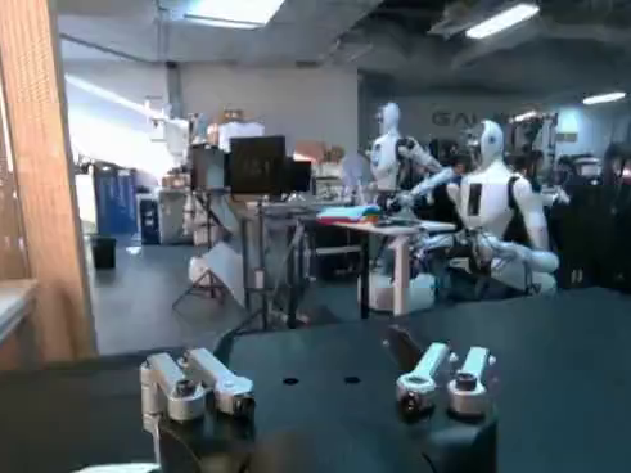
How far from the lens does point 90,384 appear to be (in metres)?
0.50

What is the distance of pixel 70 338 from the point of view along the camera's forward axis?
1031 millimetres

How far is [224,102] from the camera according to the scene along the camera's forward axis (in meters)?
6.67

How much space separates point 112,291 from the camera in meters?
3.99

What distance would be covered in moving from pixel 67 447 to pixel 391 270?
10.021 feet

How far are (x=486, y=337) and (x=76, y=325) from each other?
36.04 inches

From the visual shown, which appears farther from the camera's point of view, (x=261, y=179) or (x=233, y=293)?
(x=233, y=293)

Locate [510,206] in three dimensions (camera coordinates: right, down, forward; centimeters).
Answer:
(93.2, -14.5, 208.1)

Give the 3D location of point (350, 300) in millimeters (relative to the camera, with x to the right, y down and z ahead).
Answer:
(289, 541, 3636)

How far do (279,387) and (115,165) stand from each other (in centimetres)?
685.4

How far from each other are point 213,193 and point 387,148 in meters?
1.37

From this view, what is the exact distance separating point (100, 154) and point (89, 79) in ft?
3.69

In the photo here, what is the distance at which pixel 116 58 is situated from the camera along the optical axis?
6181 mm

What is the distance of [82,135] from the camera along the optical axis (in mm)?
6294

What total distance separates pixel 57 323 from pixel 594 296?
1223 mm

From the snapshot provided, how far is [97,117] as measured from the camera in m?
6.29

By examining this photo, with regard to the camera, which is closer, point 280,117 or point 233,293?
point 233,293

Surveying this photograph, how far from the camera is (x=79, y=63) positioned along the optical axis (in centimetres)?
608.7

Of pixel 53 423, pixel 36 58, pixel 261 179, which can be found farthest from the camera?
pixel 261 179

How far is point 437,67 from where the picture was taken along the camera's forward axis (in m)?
6.91

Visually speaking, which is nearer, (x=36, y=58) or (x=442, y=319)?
(x=442, y=319)

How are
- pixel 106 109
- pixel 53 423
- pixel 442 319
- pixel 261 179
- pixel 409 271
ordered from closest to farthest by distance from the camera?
pixel 53 423 → pixel 442 319 → pixel 409 271 → pixel 261 179 → pixel 106 109

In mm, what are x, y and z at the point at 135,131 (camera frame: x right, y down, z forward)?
(-2802, -1629, 6439)
